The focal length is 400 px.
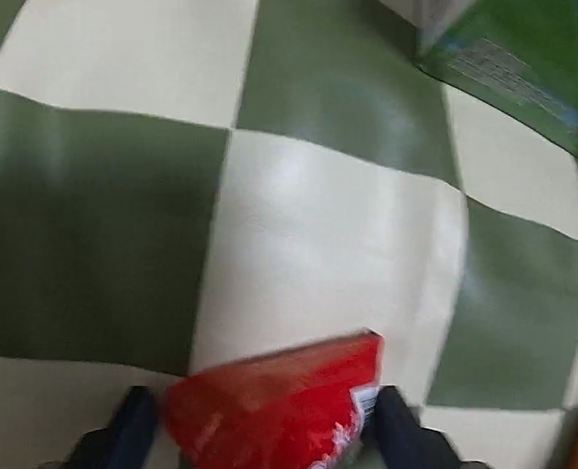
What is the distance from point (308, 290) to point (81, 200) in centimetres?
7.1

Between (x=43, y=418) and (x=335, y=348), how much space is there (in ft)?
0.29

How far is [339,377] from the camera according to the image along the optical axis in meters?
0.10

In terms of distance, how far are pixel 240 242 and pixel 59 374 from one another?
0.07 m

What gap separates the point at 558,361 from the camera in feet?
0.45

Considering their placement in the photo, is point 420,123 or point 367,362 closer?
point 367,362

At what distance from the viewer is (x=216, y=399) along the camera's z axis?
0.09m

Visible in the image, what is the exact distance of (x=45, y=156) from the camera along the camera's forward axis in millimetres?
103

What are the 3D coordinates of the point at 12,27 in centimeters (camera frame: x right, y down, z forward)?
(-8.9, -7.4, 9.9)

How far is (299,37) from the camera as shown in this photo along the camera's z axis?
0.421 ft

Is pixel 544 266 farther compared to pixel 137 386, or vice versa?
pixel 544 266

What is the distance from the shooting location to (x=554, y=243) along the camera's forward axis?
0.462 feet

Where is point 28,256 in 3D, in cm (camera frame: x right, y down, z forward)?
(-7.4, 0.4, 9.8)

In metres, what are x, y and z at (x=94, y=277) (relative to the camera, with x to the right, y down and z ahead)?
(-0.054, 0.011, 0.102)

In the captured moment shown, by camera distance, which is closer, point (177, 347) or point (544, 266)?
point (177, 347)

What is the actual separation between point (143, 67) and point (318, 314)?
94 millimetres

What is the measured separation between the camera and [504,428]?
0.410 feet

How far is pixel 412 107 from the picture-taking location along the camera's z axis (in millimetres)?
133

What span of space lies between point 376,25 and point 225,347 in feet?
0.42

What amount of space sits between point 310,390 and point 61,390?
2.78 inches

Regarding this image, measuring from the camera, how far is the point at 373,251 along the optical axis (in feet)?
0.40
